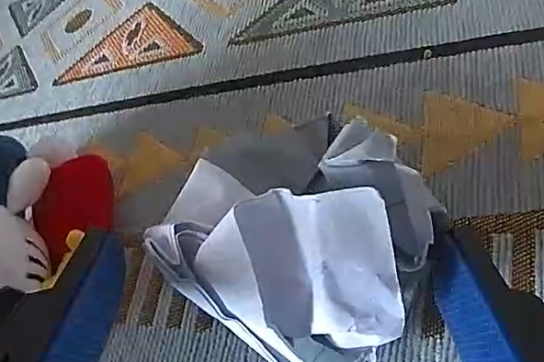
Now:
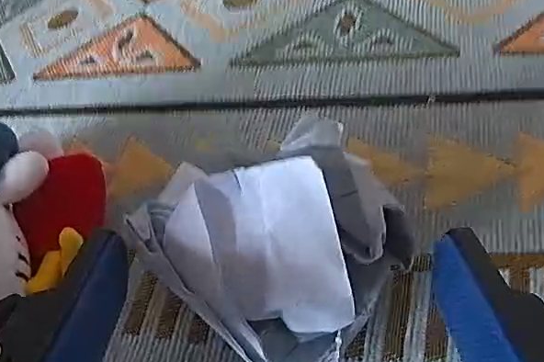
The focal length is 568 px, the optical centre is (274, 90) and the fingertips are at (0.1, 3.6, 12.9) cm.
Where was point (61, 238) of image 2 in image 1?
[68, 240]
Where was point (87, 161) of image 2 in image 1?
[95, 161]
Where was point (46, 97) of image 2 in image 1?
[65, 101]
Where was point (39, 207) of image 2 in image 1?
[50, 212]
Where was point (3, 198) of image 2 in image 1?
[13, 208]
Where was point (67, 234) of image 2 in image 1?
[74, 236]
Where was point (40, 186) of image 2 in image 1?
[43, 192]
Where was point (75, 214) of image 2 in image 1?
[88, 216]
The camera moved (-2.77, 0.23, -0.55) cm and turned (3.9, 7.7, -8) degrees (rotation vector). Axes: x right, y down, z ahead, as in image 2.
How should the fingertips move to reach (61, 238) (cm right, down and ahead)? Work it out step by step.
In image 1: (68, 240)
Lens distortion: large, but it mostly cancels out here
Without the rotation = (68, 240) rotated by (-3.9, -7.7, 8) degrees = (-52, 255)
Disparity in x = -52 − 61 = -113 px
Pixels from centre = -52 − 274 = -326 px
Depth = (focal length × move right − pixels from centre × move ahead) / disparity = (568 × (-2.77) − (-326) × (-0.55)) / (-113) = (-1573.36 − 179.3) / (-113) = -1752.66 / (-113) = 15.5 cm
Right of the camera ≈ -6.3 cm
Down from the camera ≈ 4.4 cm
From the fingertips = (right, down, depth) − fingertips = (-6.3, 4.4, 15.5) − (0.1, 3.6, 12.9) = (-6.4, 0.8, 2.6) cm
Between the fingers? no
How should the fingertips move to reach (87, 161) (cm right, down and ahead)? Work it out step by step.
In image 1: (95, 161)
Lens distortion: small
Without the rotation = (95, 161) rotated by (-3.9, -7.7, 8) degrees = (-7, 173)
Disparity in x = -7 − 87 = -94 px
Pixels from centre = -7 − 274 = -281 px
Depth = (focal length × move right − pixels from centre × move ahead) / disparity = (568 × (-2.77) − (-281) × (-0.55)) / (-94) = (-1573.36 − 154.55) / (-94) = -1727.91 / (-94) = 18.4 cm
Right of the camera ≈ -6.3 cm
Down from the camera ≈ 2.4 cm
From the fingertips = (right, down, depth) − fingertips = (-6.3, 2.4, 18.4) − (0.1, 3.6, 12.9) = (-6.4, -1.2, 5.5) cm
Between the fingers? no
